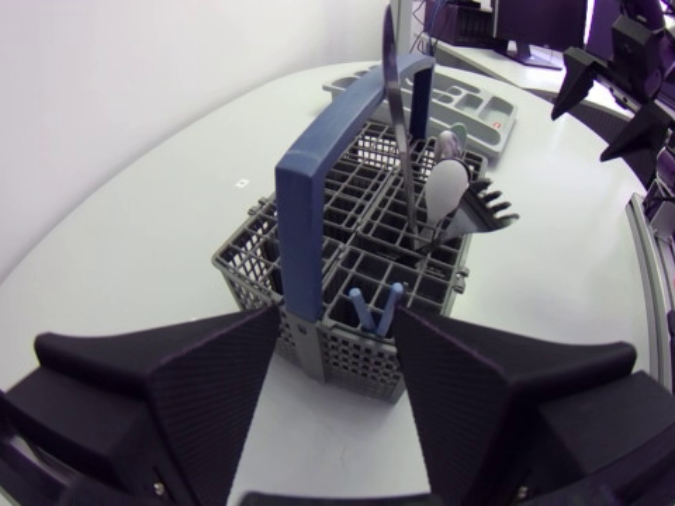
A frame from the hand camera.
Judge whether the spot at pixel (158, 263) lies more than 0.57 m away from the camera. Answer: No.
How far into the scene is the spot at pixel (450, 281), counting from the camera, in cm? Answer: 18.5 cm.
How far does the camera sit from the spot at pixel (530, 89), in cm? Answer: 82.1 cm.
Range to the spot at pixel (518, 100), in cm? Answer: 70.9 cm.
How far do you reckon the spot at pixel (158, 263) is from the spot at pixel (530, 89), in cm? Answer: 113.6 cm.
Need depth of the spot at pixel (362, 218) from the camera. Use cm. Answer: 21.8 cm.
